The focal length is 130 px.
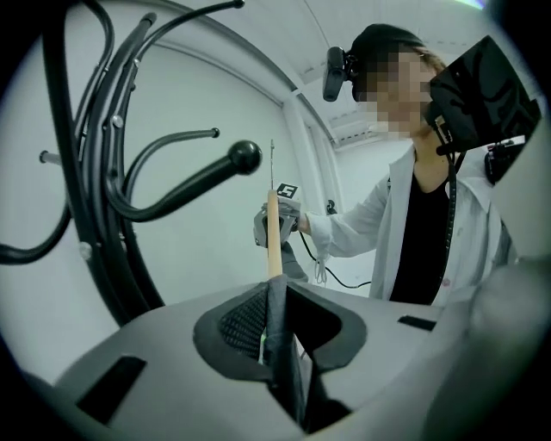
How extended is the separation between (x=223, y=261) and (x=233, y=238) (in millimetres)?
142

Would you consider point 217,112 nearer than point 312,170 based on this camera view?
Yes

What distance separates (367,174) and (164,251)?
449.0cm

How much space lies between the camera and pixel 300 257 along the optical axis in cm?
135.4

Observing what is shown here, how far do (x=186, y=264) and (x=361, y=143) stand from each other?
4591mm

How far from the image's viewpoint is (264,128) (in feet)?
3.54

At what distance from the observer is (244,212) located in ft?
2.63

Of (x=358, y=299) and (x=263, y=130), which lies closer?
(x=358, y=299)

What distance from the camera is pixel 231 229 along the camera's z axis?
708 mm

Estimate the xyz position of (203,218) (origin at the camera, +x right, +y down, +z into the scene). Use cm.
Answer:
(-35.1, -0.9, 58.3)

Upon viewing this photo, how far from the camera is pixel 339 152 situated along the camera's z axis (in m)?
3.58

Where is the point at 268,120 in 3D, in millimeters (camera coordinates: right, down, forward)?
(-81, -1035, 1147)

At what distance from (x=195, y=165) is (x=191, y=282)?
1.824 ft

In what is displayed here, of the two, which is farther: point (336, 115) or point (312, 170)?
point (336, 115)

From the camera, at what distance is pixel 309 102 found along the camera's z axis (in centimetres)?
164.3

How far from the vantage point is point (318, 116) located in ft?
6.80

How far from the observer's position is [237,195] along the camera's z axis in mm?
768
